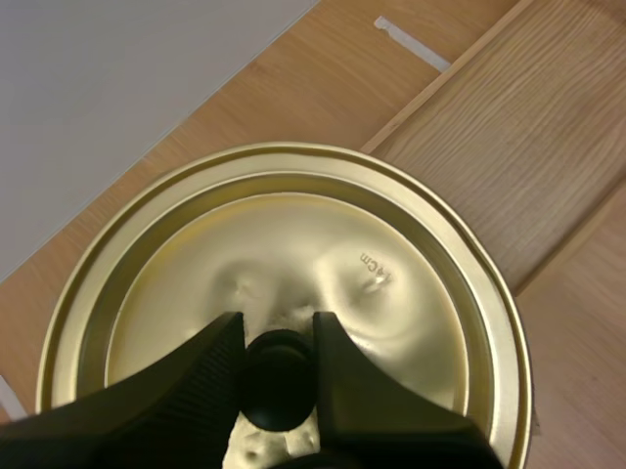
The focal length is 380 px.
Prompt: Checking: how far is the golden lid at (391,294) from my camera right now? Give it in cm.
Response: Roughly 14.4 centimeters.

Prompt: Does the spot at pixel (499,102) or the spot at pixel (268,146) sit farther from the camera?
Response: The spot at pixel (499,102).

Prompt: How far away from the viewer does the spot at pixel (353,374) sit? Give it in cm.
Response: Roughly 7.8 centimeters.

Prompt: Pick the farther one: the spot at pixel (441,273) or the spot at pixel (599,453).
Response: The spot at pixel (599,453).

